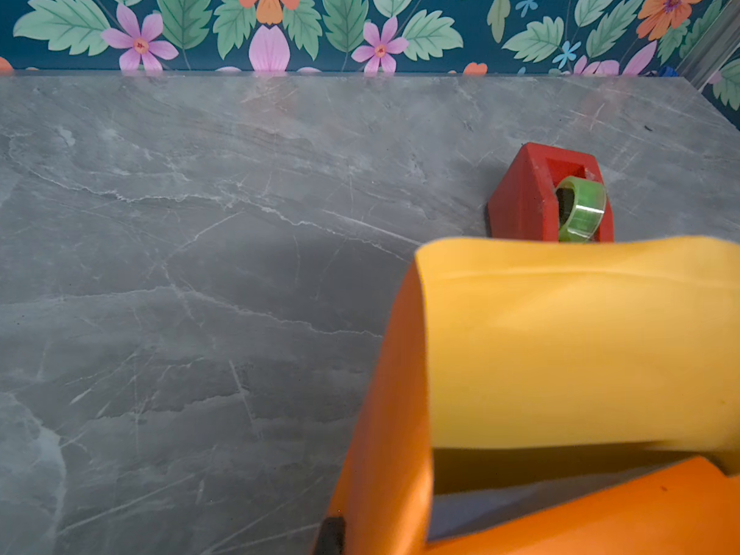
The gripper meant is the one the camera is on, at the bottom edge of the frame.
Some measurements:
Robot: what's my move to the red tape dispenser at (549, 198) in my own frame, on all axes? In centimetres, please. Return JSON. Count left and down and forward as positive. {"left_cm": -13.5, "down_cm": -2.3, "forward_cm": 21.8}
